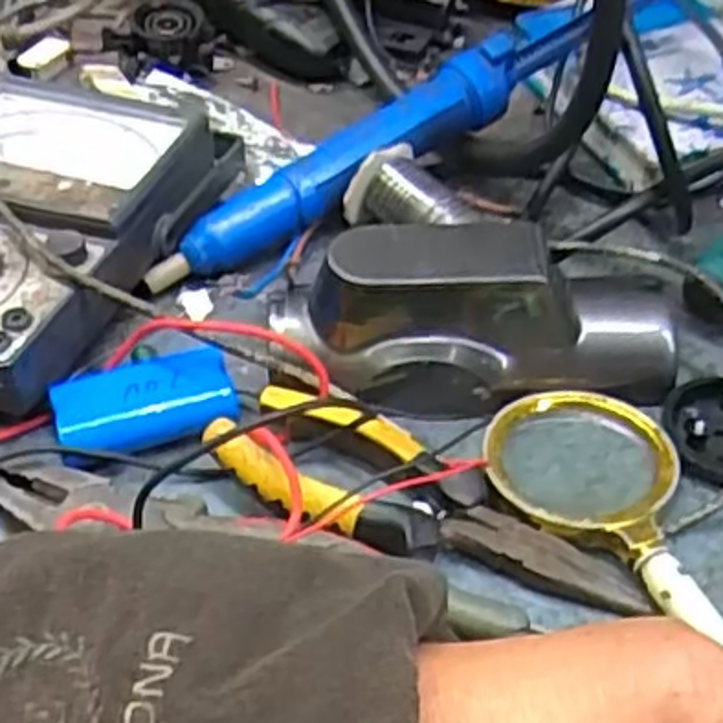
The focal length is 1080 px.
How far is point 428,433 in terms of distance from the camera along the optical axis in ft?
1.333

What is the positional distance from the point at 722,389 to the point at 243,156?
0.253m

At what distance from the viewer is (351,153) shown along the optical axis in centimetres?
48.7

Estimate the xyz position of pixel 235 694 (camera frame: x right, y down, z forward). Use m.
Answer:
(-0.026, 0.069, 0.220)

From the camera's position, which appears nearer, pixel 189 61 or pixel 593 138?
pixel 593 138

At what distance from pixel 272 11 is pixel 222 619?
42.5 cm

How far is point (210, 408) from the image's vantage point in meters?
0.404

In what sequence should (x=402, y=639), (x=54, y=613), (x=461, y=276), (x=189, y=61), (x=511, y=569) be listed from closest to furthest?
1. (x=402, y=639)
2. (x=54, y=613)
3. (x=511, y=569)
4. (x=461, y=276)
5. (x=189, y=61)

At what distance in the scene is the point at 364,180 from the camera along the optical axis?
1.560 feet

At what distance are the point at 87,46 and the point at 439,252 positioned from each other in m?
0.319

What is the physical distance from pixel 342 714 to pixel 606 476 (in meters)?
0.197

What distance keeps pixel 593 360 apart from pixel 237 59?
29.8 cm

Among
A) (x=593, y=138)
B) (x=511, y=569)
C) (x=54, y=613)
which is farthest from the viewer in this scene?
(x=593, y=138)

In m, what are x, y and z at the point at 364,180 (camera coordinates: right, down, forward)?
(0.001, -0.078, 0.476)

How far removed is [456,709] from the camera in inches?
9.13

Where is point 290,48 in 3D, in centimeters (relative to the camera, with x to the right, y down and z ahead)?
(-3.8, -16.7, 59.1)

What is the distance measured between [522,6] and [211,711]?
1.622 ft

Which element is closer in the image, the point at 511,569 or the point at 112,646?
the point at 112,646

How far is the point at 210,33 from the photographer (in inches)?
23.61

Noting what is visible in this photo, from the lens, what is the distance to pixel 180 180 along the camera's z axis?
1.554 feet

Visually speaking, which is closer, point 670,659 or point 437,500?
point 670,659

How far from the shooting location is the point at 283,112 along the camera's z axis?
0.594 metres

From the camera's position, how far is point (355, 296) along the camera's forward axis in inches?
15.87
